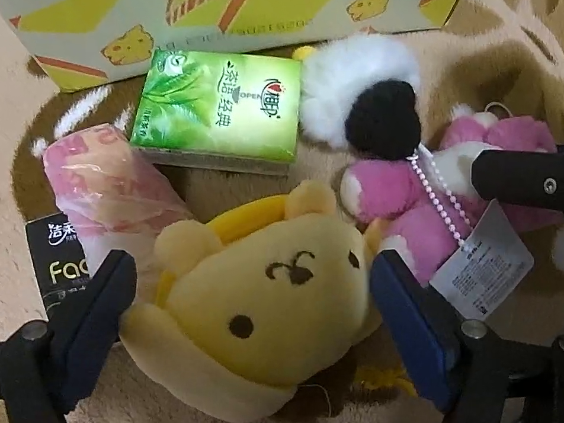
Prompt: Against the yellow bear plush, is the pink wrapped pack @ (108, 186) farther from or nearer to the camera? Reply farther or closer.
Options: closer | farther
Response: farther

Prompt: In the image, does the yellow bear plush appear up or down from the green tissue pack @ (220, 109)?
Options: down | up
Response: down

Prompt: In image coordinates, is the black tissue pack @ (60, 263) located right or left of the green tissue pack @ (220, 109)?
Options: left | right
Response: left

